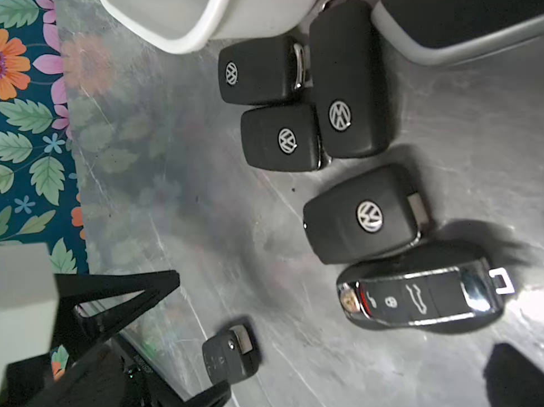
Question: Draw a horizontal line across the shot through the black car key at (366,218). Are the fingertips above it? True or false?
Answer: False.

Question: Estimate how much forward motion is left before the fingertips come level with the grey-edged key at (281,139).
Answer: The grey-edged key at (281,139) is 11.1 centimetres ahead.

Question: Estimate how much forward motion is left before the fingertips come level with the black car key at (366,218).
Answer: The black car key at (366,218) is 6.7 centimetres ahead.

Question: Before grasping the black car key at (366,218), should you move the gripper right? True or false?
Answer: True

